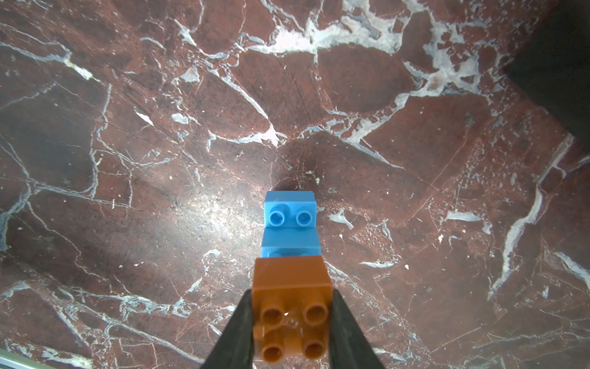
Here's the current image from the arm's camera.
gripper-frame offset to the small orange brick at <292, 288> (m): right 0.000; up 0.018; back 0.008
